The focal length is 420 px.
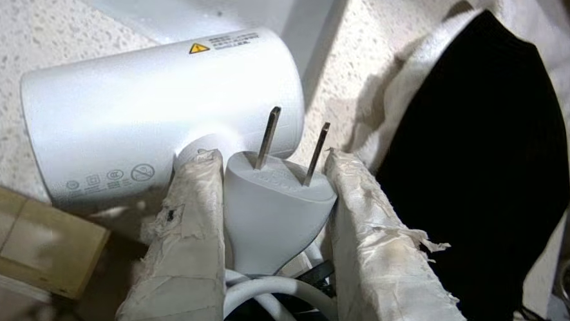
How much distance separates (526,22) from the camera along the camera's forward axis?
0.421 metres

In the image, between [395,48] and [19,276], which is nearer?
[395,48]

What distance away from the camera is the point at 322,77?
365 mm

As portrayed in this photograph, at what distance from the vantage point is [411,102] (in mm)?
324

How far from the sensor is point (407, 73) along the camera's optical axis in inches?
13.78

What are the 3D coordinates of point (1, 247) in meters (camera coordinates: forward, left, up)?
(0.692, 0.518, -0.157)

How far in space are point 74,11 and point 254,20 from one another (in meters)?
0.257

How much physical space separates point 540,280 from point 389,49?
0.272m

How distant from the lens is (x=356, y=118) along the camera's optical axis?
1.223 feet

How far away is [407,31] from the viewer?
16.61 inches

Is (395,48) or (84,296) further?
(84,296)

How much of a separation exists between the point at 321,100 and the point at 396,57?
0.102 m

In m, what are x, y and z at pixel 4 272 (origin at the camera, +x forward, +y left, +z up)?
(0.683, 0.509, -0.203)

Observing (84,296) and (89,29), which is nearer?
(89,29)

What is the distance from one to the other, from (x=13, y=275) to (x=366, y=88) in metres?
0.699

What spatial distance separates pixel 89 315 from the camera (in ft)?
2.425

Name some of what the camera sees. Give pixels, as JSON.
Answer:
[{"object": "white plug", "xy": [274, 213]}, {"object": "bundled cord", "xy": [277, 303]}]

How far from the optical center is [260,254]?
118mm
